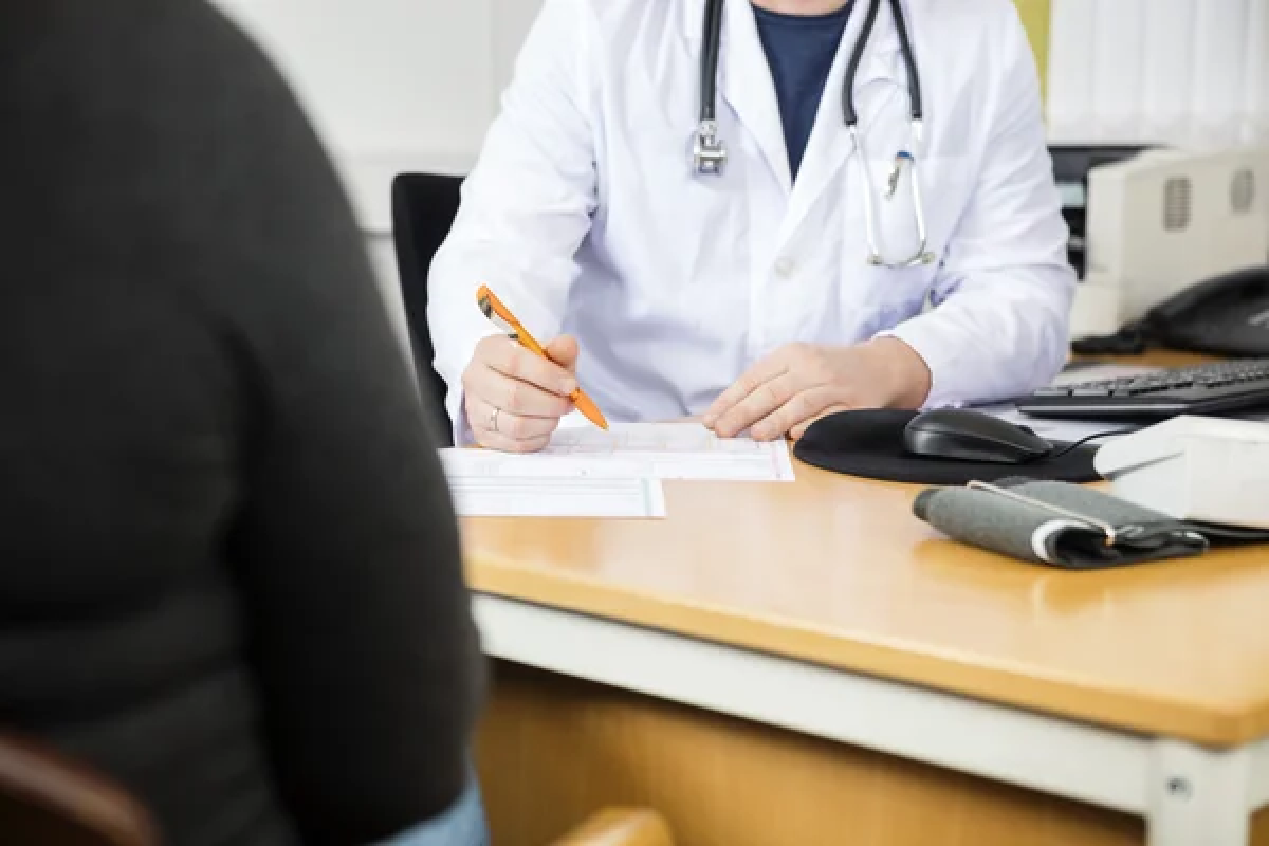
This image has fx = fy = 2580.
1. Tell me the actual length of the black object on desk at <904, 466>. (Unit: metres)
About 0.23 meters
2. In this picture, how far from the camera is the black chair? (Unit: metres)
About 2.31 meters
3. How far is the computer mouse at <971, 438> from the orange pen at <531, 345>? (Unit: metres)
About 0.37 meters
